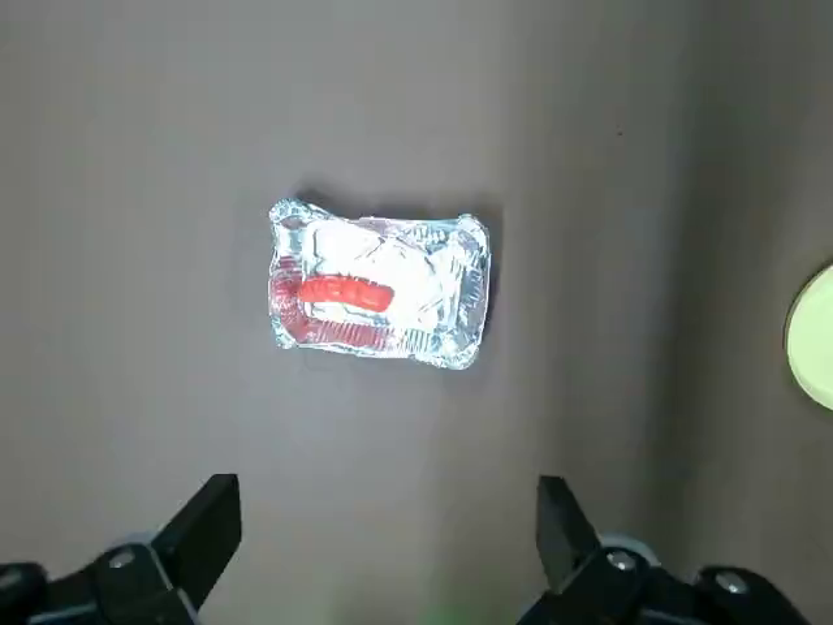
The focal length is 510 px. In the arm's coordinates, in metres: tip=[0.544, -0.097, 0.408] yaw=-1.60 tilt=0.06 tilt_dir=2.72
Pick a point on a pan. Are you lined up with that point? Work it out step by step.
Pan: at (436, 292)
Spot straight below the gripper: (426, 298)
Error right in the image ≈ 0.011 m
Error up in the image ≈ 0.007 m
Image right, in the arm's axes = (cos(yaw), sin(yaw)) = (cos(-1.60), sin(-1.60)) = (-0.029, -1.000)
Image up, in the arm's axes = (-sin(yaw), cos(yaw)) = (1.000, -0.029)
Move = error right × image right + error up × image up = 0.011 × (-0.029, -1.000) + 0.007 × (1.000, -0.029) = (0.007, -0.011) m
Goal = tip + move = (0.544, -0.097) + (0.007, -0.011) = (0.551, -0.108) m
Length of the move = √(0.007² + (-0.011)²) = 0.013 m
Lined up (within 0.02 m)? 0.013 < 0.02, so yes
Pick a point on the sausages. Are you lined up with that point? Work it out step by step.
Sausages: at (345, 292)
Spot straight below the gripper: (426, 298)
Error right in the image ≈ -0.087 m
Error up in the image ≈ 0.007 m
Image right, in the arm's axes = (cos(yaw), sin(yaw)) = (cos(-1.60), sin(-1.60)) = (-0.029, -1.000)
Image up, in the arm's axes = (-sin(yaw), cos(yaw)) = (1.000, -0.029)
Move = error right × image right + error up × image up = -0.087 × (-0.029, -1.000) + 0.007 × (1.000, -0.029) = (0.010, 0.087) m
Goal = tip + move = (0.544, -0.097) + (0.010, 0.087) = (0.554, -0.010) m
Length of the move = √(0.010² + 0.087²) = 0.088 m
Lined up (within 0.02 m)? 0.088 ≥ 0.02, so no
